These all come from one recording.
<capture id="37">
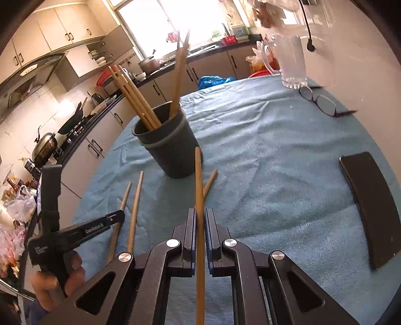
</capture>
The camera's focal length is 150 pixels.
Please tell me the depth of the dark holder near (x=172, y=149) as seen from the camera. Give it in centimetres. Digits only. 21.0
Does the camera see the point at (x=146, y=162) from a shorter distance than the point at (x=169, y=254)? no
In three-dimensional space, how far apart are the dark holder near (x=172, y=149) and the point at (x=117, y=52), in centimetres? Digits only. 220.2
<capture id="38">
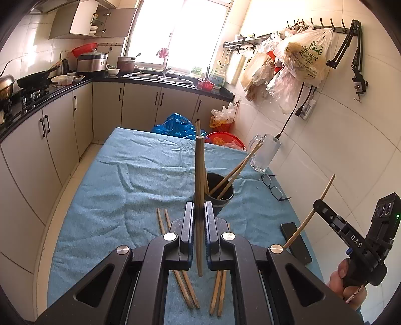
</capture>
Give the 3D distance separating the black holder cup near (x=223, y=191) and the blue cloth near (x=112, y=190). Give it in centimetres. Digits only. 27.4
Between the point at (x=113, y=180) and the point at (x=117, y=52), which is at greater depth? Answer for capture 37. point at (x=117, y=52)
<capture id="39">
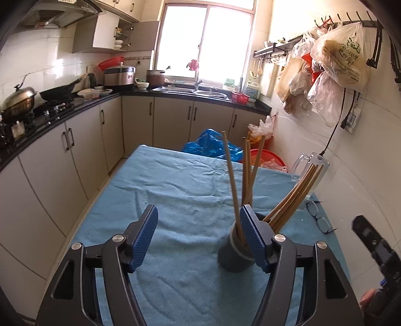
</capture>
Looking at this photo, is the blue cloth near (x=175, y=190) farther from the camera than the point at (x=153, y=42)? no
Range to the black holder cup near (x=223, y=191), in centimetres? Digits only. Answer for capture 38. 34.5
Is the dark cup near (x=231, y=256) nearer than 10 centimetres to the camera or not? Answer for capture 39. no
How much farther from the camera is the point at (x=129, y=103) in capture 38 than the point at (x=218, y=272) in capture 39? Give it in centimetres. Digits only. 107.4
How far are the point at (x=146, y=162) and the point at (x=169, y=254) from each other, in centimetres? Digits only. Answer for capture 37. 27.5
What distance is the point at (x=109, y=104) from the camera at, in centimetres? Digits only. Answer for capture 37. 123.3
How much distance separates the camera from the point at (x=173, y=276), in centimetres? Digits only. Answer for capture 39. 21.7
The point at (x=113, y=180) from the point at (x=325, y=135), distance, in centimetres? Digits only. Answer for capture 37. 45.4
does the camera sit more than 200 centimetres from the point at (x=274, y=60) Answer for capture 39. no
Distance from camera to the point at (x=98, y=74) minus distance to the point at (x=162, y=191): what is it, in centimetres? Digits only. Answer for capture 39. 90.4
